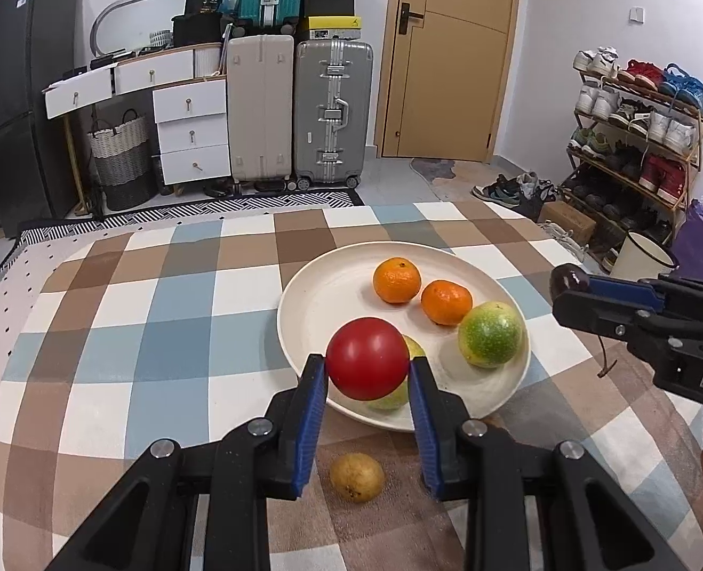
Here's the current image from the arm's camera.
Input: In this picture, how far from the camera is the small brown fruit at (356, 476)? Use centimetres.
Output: 14.8 cm
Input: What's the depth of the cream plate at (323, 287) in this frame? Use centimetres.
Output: 28.6 cm
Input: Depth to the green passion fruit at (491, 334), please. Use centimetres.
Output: 20.6 cm
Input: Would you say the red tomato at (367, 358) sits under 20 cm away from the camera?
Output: yes
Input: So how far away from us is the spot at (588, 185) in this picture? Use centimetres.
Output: 127.8 cm
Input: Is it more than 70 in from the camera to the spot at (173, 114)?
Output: no
